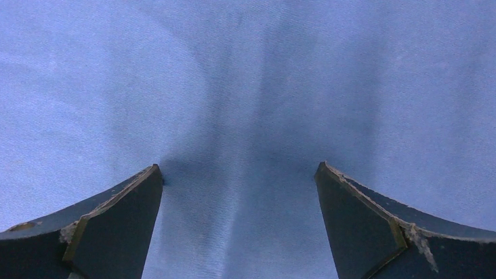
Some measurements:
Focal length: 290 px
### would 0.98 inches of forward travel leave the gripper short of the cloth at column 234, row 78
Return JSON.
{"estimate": true}

